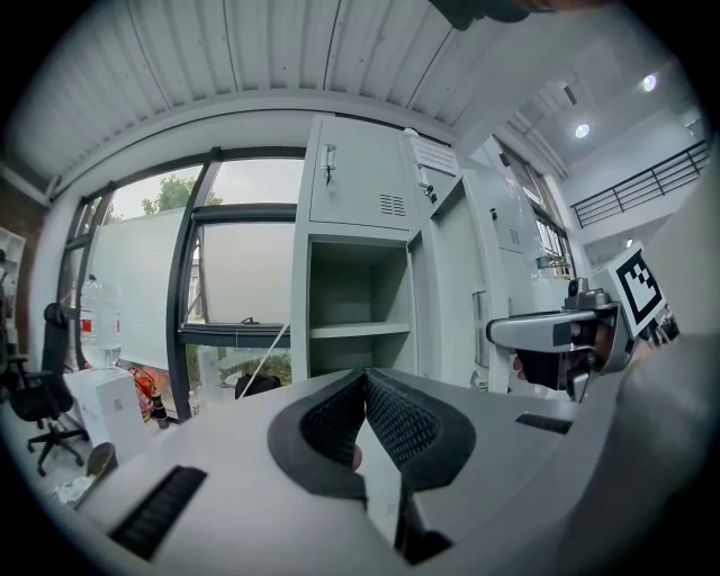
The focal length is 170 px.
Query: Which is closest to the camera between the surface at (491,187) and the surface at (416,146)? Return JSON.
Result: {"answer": "surface at (416,146)"}
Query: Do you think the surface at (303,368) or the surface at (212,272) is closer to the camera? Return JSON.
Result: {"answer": "surface at (303,368)"}
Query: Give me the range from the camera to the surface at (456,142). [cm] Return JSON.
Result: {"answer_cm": 120.9}
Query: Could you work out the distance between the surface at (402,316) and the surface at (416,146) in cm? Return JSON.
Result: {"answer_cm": 59.6}
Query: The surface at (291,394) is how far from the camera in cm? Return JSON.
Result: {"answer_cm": 7.5}
